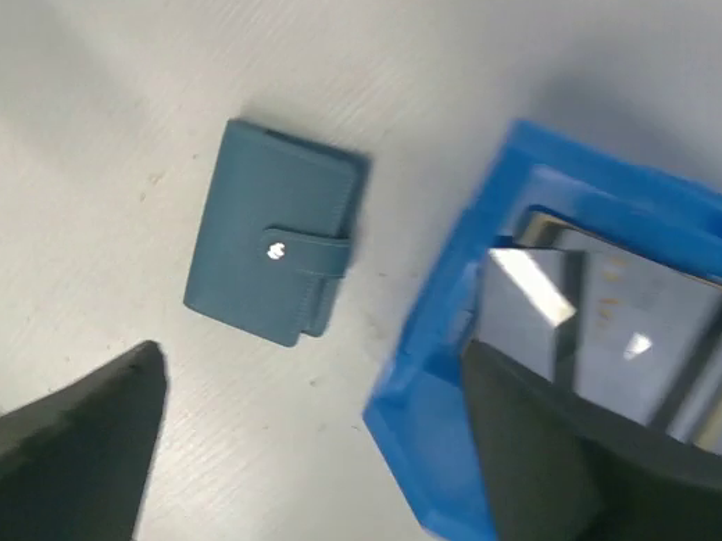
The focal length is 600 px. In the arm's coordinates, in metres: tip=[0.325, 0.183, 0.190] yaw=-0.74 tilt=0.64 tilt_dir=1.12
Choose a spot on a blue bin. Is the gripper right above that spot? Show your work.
Blue bin: at (631, 200)
Going straight down, the gripper lands at: (386, 229)
Offset right in the image ≈ 0.086 m
Offset up in the image ≈ 0.031 m
Image right, in the arm's axes = (cos(yaw), sin(yaw)) = (cos(-0.74), sin(-0.74)) = (0.738, -0.674)
Image up, in the arm's axes = (-sin(yaw), cos(yaw)) = (0.674, 0.738)
Move = offset right × image right + offset up × image up = 0.086 × (0.738, -0.674) + 0.031 × (0.674, 0.738) = (0.084, -0.035) m
Goal = tip + move = (0.325, 0.183) + (0.084, -0.035) = (0.409, 0.148) m
Distance to move = √(0.084² + (-0.035)²) = 0.091 m
Lined up (within 0.02 m)? 0.091 ≥ 0.02, so no
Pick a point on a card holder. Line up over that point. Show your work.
Card holder: at (271, 258)
Going straight down, the gripper lands at: (386, 229)
Offset right in the image ≈ -0.058 m
Offset up in the image ≈ -0.014 m
Image right, in the arm's axes = (cos(yaw), sin(yaw)) = (cos(-0.74), sin(-0.74)) = (0.738, -0.674)
Image up, in the arm's axes = (-sin(yaw), cos(yaw)) = (0.674, 0.738)
Move = offset right × image right + offset up × image up = -0.058 × (0.738, -0.674) + (-0.014) × (0.674, 0.738) = (-0.052, 0.029) m
Goal = tip + move = (0.325, 0.183) + (-0.052, 0.029) = (0.273, 0.212) m
Distance to move = √((-0.052)² + 0.029²) = 0.060 m
Lined up already (within 0.02 m)? 0.060 ≥ 0.02, so no
